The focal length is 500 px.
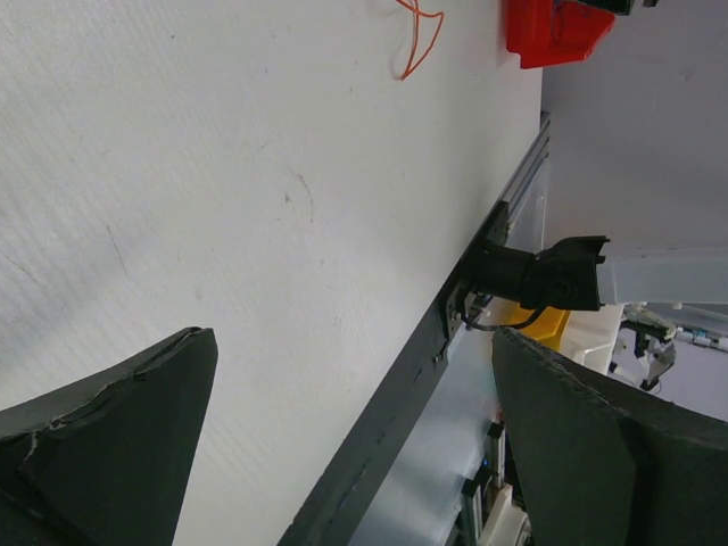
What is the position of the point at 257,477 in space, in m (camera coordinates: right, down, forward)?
(-0.072, 0.137, 0.329)

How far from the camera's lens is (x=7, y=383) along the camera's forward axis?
178mm

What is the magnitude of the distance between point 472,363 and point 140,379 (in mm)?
678

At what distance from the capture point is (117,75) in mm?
186

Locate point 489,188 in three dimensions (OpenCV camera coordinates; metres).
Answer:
(0.149, -0.101, 0.590)

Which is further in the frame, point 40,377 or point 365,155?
point 365,155

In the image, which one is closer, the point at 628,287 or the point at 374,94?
the point at 374,94

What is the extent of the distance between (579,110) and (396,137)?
0.485 meters

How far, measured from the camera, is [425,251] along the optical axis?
47.6 centimetres

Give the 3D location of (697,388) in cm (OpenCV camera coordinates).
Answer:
(224.5, 77.7, 331.0)

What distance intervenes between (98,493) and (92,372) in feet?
0.471

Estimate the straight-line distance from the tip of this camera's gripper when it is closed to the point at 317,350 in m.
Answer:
0.210

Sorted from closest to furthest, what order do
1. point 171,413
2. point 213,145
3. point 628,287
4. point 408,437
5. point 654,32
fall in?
1. point 171,413
2. point 213,145
3. point 628,287
4. point 408,437
5. point 654,32

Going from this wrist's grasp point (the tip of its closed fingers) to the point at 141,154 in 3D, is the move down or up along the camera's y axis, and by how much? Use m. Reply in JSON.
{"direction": "up", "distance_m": 0.069}

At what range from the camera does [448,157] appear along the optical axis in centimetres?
46.7

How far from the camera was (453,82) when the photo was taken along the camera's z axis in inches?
17.22

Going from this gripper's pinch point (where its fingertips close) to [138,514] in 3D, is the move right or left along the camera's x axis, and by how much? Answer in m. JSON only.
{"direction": "left", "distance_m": 0.041}

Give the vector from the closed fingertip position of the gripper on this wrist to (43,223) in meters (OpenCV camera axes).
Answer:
(-0.112, -0.038, 0.027)

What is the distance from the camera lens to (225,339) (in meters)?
0.271

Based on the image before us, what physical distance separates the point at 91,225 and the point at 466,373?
1.979ft

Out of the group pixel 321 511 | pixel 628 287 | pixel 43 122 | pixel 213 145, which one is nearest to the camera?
pixel 43 122

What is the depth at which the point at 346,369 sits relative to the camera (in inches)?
15.65

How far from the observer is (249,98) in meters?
0.244

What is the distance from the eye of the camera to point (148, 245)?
215 millimetres

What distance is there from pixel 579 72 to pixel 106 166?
694mm

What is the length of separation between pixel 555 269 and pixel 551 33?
0.242 m
